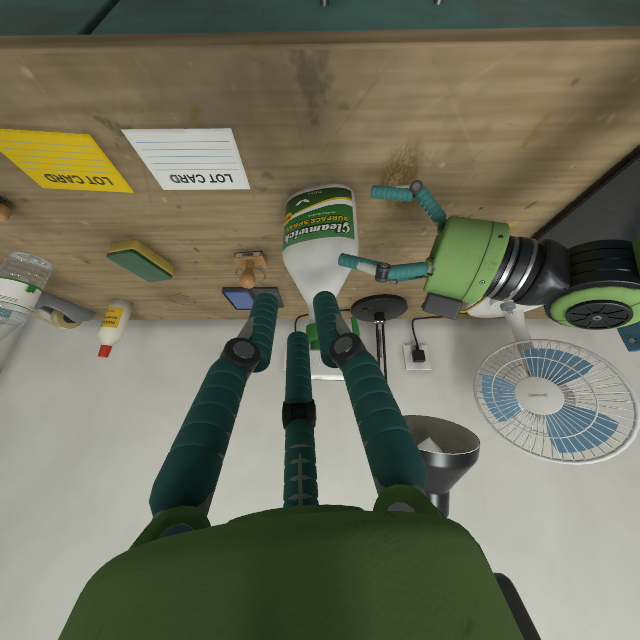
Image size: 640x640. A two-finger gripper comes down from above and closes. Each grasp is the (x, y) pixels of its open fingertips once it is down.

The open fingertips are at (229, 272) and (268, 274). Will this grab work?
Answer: Yes

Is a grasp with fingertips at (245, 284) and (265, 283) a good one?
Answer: No

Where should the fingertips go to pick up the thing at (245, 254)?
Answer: [[238, 273], [258, 271]]

